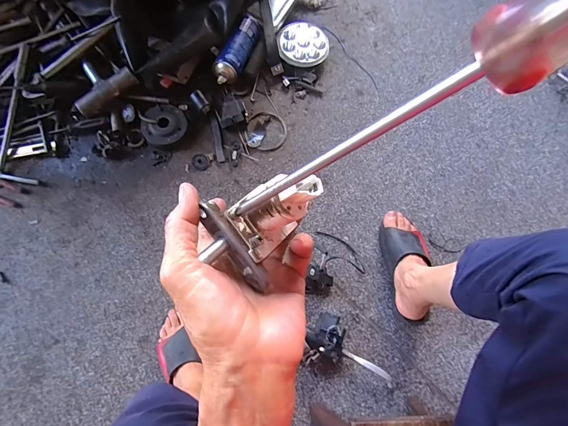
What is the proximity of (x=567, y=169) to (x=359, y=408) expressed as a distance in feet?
2.587

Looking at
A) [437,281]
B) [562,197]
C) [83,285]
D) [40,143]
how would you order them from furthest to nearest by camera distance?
[562,197], [40,143], [83,285], [437,281]

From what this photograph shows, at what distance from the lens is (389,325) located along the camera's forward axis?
0.684 meters

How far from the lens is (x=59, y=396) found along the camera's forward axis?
0.584m

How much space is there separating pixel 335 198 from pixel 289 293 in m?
0.549

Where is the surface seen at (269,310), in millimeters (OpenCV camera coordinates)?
(-9, 60, 196)

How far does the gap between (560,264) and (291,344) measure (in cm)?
25.9

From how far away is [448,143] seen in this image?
840 mm

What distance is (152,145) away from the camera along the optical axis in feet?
2.452

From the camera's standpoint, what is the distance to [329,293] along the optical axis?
68.8 centimetres

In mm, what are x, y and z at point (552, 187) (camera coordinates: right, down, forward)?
(659, -61, 829)

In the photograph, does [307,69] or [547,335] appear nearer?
[547,335]

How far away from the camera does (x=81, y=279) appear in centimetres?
65.8

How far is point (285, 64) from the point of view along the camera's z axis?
835 millimetres

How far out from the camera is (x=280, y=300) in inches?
8.32

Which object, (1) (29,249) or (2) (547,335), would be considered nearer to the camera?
(2) (547,335)

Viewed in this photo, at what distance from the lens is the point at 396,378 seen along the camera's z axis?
654mm

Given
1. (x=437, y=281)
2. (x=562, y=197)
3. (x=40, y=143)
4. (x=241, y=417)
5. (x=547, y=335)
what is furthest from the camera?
(x=562, y=197)

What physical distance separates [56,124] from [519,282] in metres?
0.907

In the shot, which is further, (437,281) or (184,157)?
(184,157)

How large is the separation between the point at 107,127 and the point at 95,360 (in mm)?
503

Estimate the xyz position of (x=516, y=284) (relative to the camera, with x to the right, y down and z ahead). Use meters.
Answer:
(0.228, 0.071, 0.327)

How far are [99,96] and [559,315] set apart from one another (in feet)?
2.801
